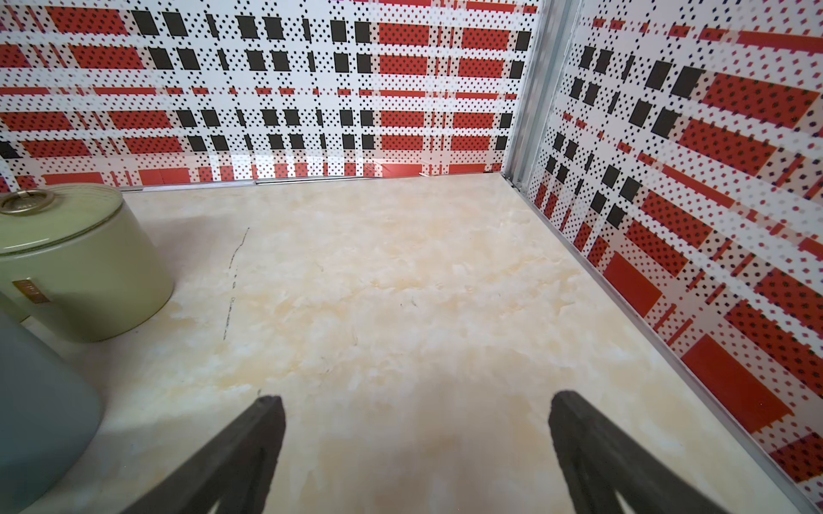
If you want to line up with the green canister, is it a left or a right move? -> left
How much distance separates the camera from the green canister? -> 0.193 metres
